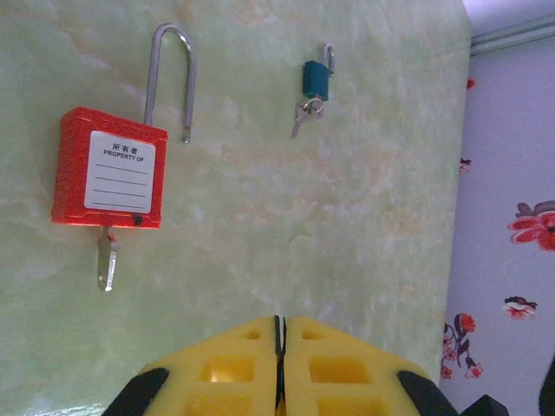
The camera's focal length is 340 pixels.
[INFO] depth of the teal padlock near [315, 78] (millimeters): 258
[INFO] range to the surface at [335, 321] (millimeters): 303
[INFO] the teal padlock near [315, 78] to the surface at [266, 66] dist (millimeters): 45
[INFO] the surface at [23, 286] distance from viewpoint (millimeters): 132
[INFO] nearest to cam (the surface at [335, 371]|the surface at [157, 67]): surface at [335, 371]
